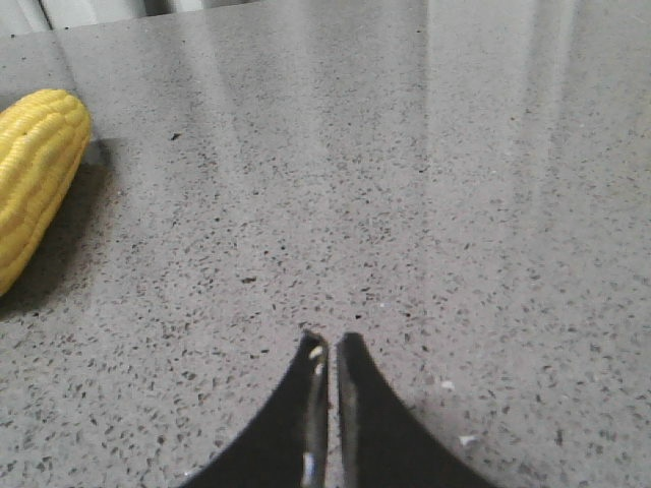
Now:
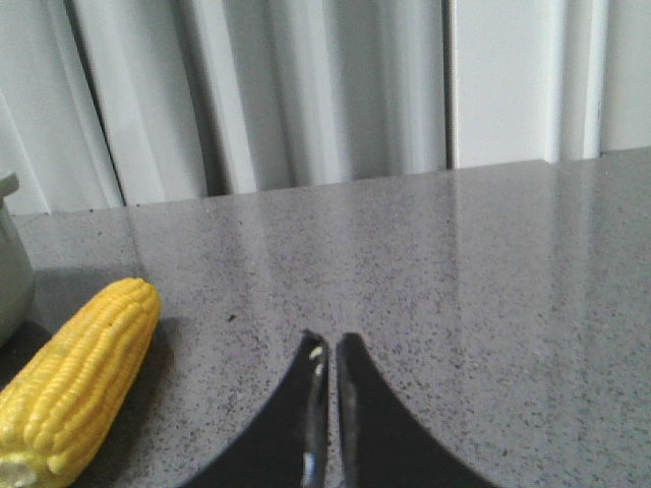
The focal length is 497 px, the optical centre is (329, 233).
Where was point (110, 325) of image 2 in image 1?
[25, 134]
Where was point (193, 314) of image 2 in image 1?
[132, 134]
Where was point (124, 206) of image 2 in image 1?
[51, 30]
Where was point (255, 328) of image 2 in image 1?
[202, 146]
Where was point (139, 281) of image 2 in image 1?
[60, 92]
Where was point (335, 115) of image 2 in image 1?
out of view
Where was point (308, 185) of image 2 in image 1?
[262, 1]
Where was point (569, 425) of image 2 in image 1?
[534, 218]
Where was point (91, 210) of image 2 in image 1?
[12, 36]
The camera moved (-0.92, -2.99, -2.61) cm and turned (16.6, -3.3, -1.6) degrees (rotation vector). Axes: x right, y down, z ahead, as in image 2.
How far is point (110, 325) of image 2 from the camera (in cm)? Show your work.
Match in image 1: (25, 134)
Lens distortion: small
With the camera's turn undone = (25, 134) rotated by (-16.6, 3.3, 1.6) degrees = (69, 273)
Parallax in y = 273 - 325 = -52 px
Pixels from centre = 273 - 233 = 40 px
Depth = (focal length * move down - pixels from centre * move ahead) / parallax = (497 * (-2.99) - 40 * (-2.61)) / (-52) = (-1486.03 - (-104.4)) / (-52) = -1381.63 / (-52) = 26.6 cm
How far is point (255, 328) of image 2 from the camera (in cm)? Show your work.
Match in image 1: (202, 146)
Lens distortion: small
With the camera's turn undone = (202, 146) rotated by (-16.6, 3.3, 1.6) degrees = (234, 288)
Parallax in y = 288 - 328 = -40 px
Pixels from centre = 288 - 233 = 55 px
Depth = (focal length * move down - pixels from centre * move ahead) / parallax = (497 * (-2.99) - 55 * (-2.61)) / (-40) = (-1486.03 - (-143.55)) / (-40) = -1342.48 / (-40) = 33.6 cm
